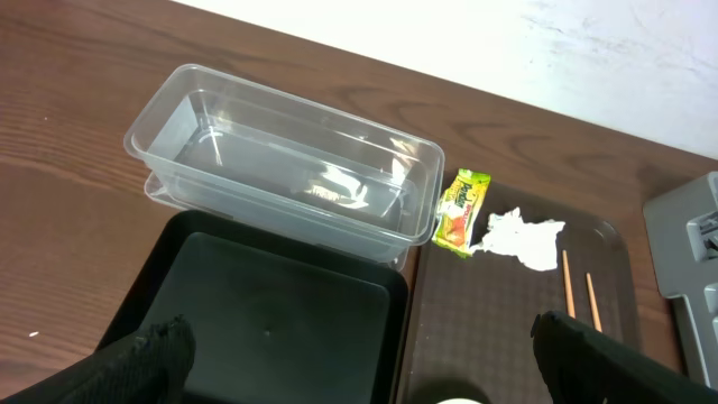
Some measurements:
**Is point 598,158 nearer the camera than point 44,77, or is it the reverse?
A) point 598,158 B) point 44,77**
B

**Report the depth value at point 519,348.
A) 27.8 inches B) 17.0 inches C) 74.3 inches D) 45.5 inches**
B

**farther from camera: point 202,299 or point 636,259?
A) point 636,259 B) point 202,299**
A

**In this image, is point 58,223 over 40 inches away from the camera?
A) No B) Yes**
A

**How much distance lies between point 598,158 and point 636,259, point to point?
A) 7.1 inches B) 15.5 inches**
A

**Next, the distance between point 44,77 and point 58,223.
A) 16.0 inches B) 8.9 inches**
B

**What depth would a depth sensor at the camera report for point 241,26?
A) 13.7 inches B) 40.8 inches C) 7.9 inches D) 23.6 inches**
D

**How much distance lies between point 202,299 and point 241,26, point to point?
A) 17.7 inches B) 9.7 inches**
A

